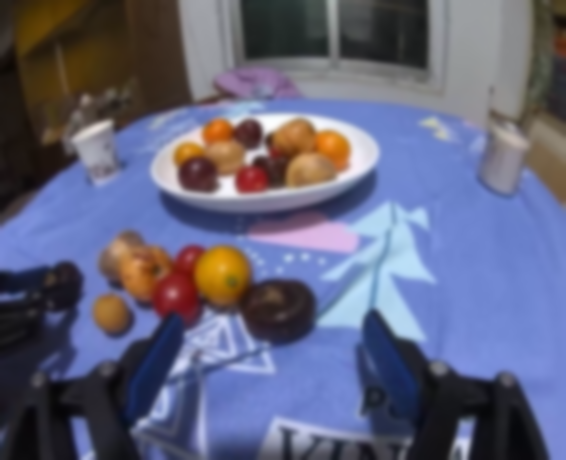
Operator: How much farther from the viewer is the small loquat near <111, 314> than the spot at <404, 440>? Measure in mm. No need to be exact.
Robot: 47 mm
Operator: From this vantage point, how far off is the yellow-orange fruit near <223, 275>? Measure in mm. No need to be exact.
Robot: 149 mm
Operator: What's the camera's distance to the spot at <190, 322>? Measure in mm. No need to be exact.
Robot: 154 mm
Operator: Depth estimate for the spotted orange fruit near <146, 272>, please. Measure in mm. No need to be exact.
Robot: 156 mm
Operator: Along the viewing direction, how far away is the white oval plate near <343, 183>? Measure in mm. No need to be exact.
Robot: 212 mm
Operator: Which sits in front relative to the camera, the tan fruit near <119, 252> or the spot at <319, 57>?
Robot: The tan fruit near <119, 252>
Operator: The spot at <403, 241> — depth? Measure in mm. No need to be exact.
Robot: 190 mm
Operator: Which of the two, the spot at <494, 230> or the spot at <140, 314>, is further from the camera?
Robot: The spot at <494, 230>
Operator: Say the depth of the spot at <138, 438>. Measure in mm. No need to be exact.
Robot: 96 mm
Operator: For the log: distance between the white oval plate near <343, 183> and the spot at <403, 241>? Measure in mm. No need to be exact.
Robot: 67 mm
